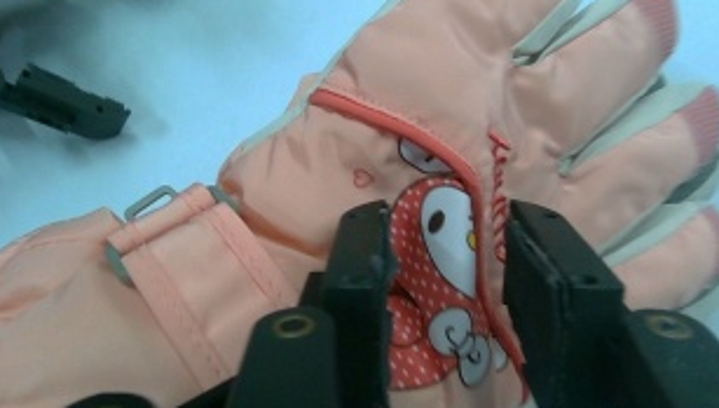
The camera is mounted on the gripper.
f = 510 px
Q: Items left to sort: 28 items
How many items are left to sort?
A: There are 28 items left to sort.
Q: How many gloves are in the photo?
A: There is one glove in the photo.
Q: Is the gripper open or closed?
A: It is open.
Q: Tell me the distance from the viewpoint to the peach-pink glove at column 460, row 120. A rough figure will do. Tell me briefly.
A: Around 10 cm.
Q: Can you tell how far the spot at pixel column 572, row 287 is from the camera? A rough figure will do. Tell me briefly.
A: Roughly 7 cm from the viewpoint.
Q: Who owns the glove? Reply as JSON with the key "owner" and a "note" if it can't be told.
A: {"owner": null, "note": "The photo can't show who owns the glove."}
